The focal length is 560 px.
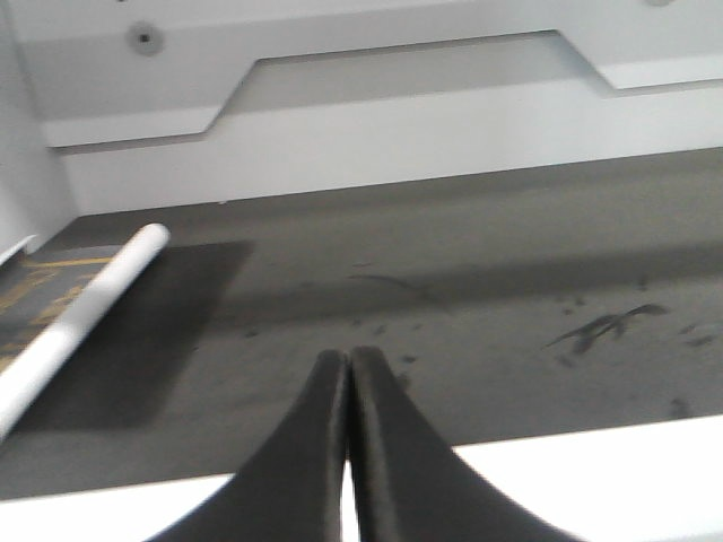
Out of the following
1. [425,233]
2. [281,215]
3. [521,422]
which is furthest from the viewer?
[281,215]

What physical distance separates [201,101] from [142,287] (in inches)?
15.32

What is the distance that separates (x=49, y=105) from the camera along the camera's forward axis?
918mm

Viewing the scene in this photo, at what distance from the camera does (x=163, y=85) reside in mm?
921

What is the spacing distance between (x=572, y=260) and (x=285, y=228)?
40.8 centimetres

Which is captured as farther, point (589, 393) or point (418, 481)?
point (589, 393)

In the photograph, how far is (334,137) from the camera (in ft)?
3.280

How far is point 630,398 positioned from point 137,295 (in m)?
0.520

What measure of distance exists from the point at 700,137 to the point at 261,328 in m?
0.943

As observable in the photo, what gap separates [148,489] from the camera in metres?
0.337

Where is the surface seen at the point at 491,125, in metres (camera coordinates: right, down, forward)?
(0.262, -0.219, 1.012)

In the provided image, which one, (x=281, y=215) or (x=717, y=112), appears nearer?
(x=281, y=215)

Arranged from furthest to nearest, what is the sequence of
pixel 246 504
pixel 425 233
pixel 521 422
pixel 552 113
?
pixel 552 113 > pixel 425 233 > pixel 521 422 > pixel 246 504

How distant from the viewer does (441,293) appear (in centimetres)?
59.1

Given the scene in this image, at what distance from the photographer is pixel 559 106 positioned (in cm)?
100.6

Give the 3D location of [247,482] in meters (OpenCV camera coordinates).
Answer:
(-0.013, 0.030, 0.071)

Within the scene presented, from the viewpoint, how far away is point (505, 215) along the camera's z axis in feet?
2.660

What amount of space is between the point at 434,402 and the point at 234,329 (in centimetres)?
22.7

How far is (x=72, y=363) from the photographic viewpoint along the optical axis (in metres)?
0.525

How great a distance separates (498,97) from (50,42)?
744 millimetres

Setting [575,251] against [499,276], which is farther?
[575,251]

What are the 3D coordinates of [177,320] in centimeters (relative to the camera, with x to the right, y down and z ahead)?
(-17.7, 7.7, 58.6)

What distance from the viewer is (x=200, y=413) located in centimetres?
43.3
